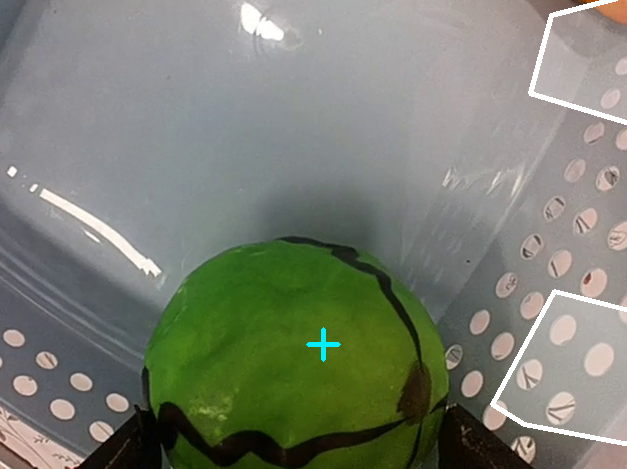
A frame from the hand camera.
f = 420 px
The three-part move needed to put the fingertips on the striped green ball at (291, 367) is 0.2 centimeters to the left, 3.1 centimeters up and 0.8 centimeters back.
